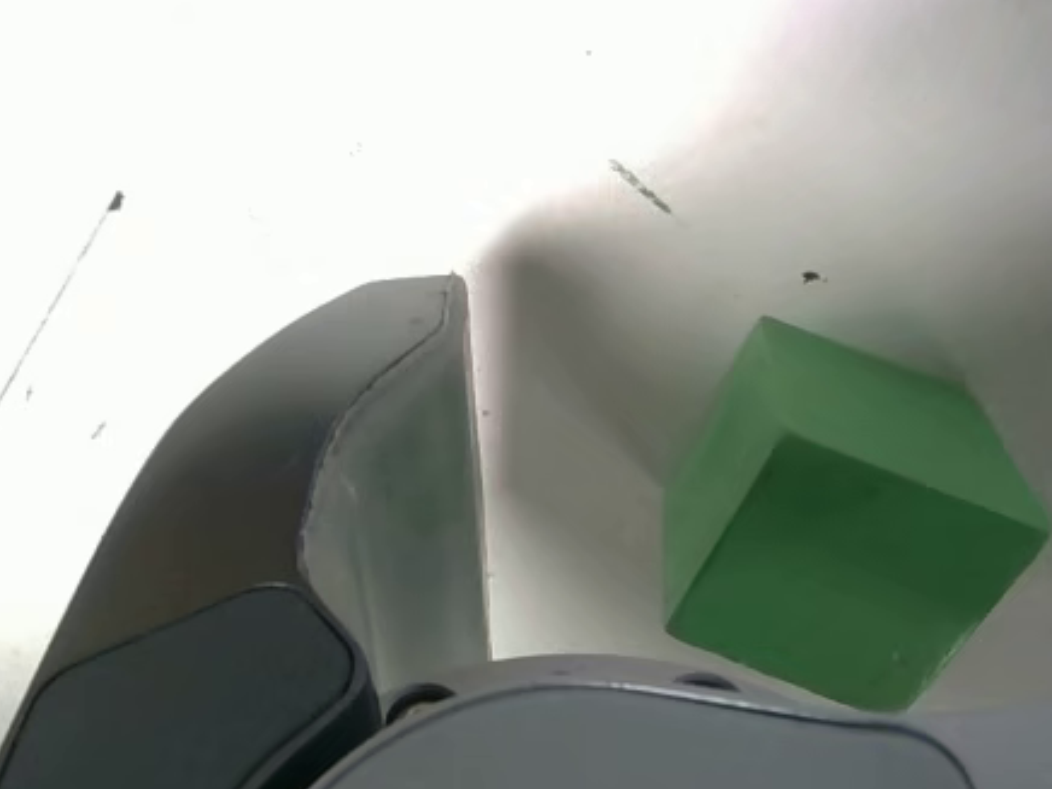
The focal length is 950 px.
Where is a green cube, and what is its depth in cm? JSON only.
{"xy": [845, 512], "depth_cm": 13.0}
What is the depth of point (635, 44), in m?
0.145
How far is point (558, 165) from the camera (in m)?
0.156
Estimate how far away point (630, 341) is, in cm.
16.7
